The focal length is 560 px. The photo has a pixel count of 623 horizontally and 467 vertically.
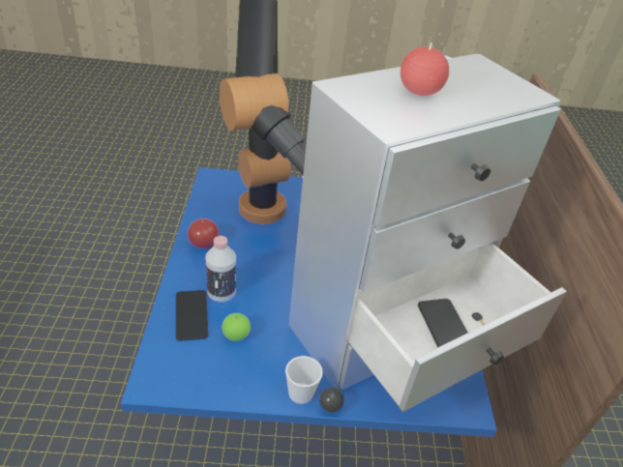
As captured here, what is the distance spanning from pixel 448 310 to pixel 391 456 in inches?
31.99

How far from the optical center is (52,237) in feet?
7.771

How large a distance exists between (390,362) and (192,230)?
0.676 m

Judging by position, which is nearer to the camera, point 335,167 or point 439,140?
point 439,140

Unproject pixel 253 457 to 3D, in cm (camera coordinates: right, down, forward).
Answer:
(-17.7, 69.1, 169.8)

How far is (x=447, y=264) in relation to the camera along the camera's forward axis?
3.776 ft

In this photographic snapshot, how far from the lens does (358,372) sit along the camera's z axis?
114.3cm

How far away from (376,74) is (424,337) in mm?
508

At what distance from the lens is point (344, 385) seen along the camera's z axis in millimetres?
1145

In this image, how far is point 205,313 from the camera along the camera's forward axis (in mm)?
1279

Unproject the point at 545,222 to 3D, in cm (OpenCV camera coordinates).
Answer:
(57.4, -2.6, 135.1)

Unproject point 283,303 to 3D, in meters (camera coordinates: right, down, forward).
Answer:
(-0.066, 0.168, 1.337)

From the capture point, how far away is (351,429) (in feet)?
5.901

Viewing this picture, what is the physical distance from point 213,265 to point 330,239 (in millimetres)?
365

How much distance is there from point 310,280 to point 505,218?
1.322 feet

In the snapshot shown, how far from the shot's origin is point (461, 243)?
3.221ft

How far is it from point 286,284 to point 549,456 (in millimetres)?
720

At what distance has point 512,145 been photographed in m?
0.928

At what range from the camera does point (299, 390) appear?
108.5 cm
